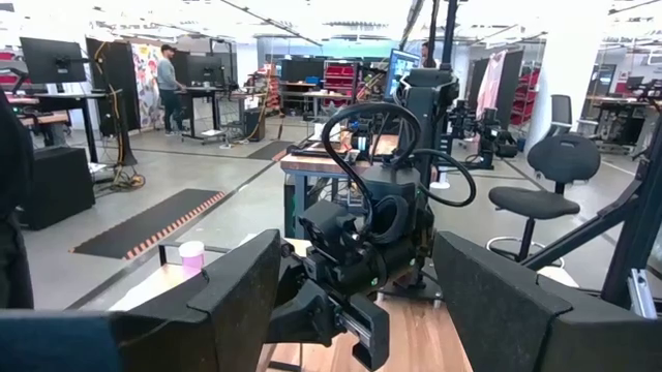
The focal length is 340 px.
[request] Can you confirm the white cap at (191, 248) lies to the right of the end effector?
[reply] no
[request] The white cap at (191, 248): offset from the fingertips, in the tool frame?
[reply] left 17.6 cm / down 14.3 cm / forward 24.6 cm
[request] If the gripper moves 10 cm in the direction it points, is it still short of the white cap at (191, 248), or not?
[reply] yes
